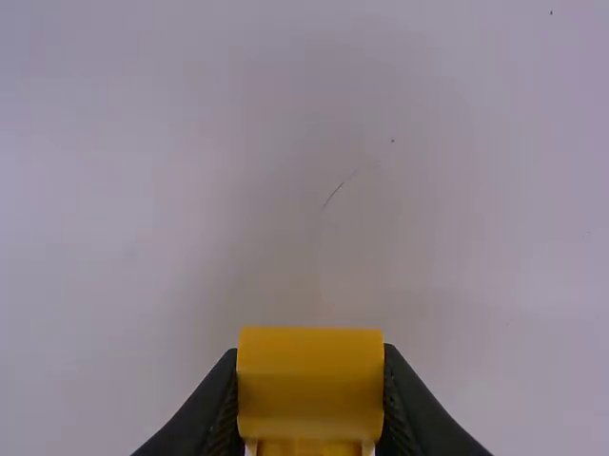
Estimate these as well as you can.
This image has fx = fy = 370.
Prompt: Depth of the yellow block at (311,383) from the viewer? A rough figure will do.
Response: 8 cm

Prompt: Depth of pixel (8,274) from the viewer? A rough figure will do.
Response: 12 cm

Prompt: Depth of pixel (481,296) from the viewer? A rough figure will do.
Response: 13 cm

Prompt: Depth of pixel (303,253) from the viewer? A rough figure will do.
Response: 12 cm

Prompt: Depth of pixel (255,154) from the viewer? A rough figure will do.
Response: 12 cm

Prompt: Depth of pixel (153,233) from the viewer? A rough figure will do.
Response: 12 cm

